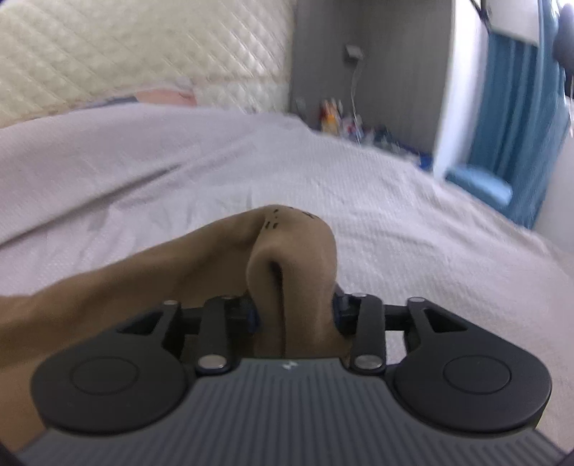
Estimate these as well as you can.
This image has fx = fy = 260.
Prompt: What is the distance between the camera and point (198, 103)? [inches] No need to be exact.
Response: 27

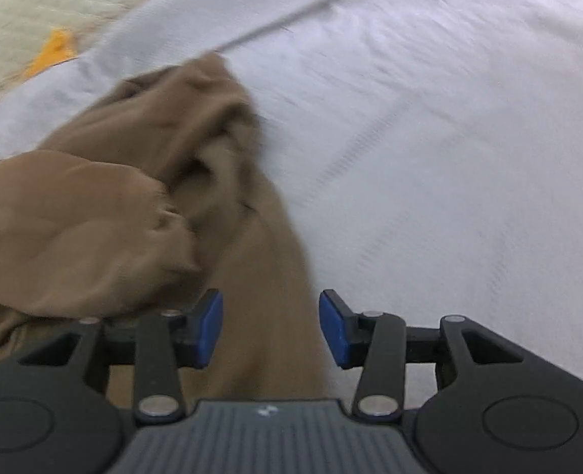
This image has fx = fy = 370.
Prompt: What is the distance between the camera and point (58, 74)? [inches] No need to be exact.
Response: 26

